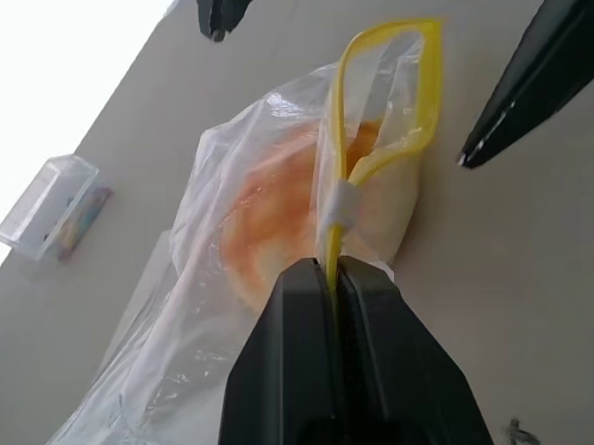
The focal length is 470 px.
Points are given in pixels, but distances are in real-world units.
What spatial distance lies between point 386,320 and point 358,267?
0.061 feet

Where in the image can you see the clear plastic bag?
(199, 340)

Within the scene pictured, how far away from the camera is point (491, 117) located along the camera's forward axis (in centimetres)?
9.8

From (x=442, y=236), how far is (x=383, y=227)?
0.075 ft

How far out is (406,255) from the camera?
185mm

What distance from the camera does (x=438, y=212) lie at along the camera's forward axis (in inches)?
7.42

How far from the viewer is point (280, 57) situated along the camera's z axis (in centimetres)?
38.5

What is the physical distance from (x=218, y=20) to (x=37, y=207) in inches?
15.31

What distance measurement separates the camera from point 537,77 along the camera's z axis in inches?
3.52

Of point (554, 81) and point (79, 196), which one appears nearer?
point (554, 81)

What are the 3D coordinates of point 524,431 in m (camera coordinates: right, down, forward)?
(0.065, 0.060, 0.135)

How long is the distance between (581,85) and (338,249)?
54 mm

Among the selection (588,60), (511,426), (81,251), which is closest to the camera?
(588,60)

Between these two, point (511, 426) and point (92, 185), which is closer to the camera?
point (511, 426)

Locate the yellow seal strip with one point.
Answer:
(339, 137)

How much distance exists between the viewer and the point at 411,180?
0.627ft

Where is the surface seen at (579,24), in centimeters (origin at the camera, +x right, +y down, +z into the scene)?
(4.9, -3.5, 8.3)

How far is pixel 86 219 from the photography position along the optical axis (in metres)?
0.473

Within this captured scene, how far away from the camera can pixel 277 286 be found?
0.261ft
